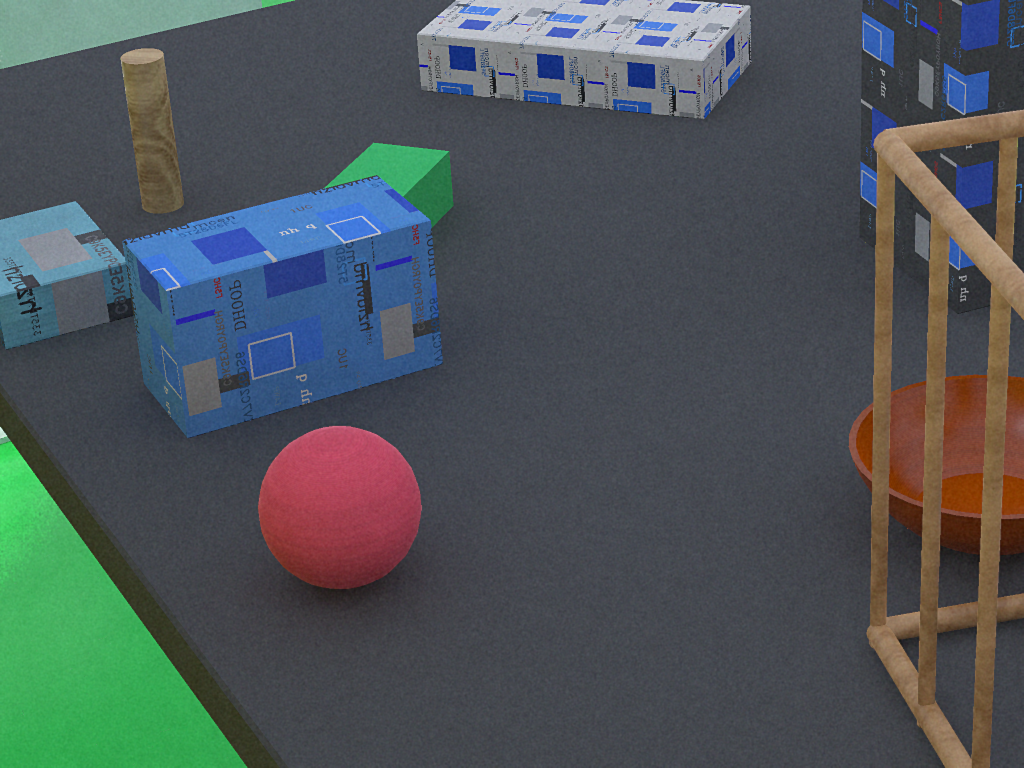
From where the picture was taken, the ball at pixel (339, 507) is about 1.0 m away.
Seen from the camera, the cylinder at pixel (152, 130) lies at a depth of 1.3 m.
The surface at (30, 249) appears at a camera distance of 1.2 m.
